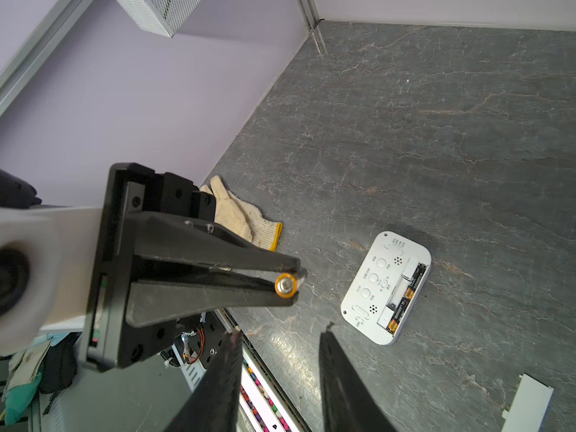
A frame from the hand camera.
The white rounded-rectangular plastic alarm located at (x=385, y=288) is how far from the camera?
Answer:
~13.3 inches
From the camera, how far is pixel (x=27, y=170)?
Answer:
~17.5 inches
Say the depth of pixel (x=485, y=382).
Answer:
~11.9 inches
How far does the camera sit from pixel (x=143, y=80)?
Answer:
~19.7 inches
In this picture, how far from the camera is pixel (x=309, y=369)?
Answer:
~15.2 inches
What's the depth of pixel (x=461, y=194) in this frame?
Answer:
~15.1 inches
